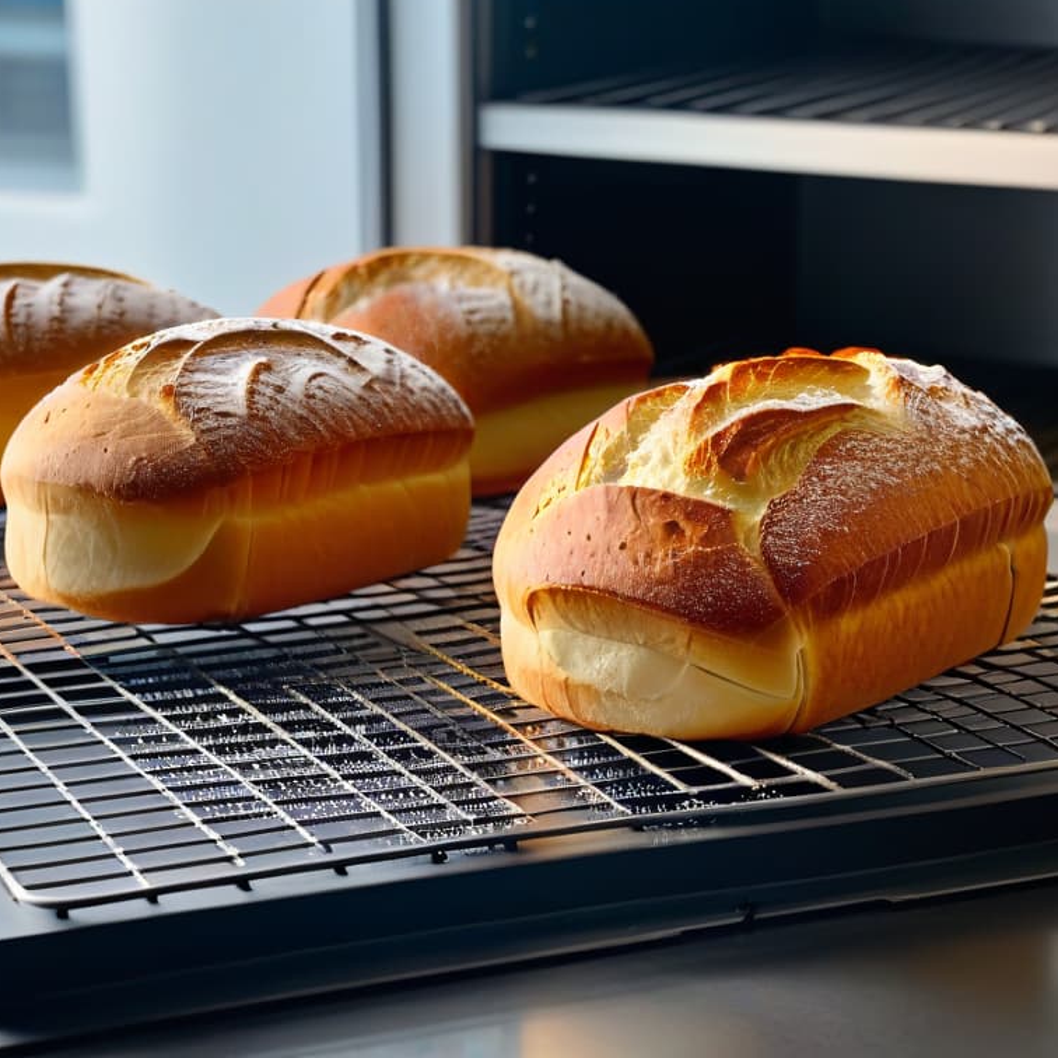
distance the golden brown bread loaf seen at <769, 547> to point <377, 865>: 18.5 centimetres.
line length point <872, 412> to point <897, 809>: 17.8 centimetres.
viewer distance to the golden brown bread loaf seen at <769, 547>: 105.4 centimetres.
